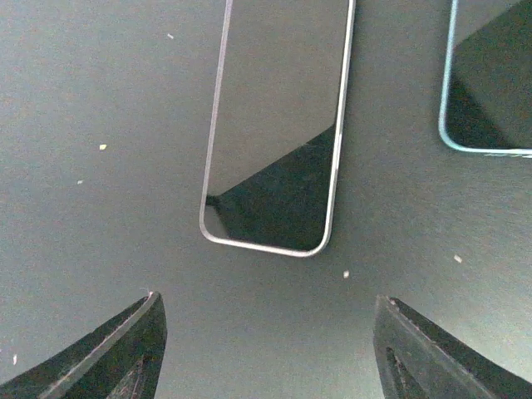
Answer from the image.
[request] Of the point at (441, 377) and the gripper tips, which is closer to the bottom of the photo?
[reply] the point at (441, 377)
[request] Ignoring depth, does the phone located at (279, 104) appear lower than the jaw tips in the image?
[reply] no
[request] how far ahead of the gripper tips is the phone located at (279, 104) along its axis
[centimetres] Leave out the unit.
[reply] 10.5
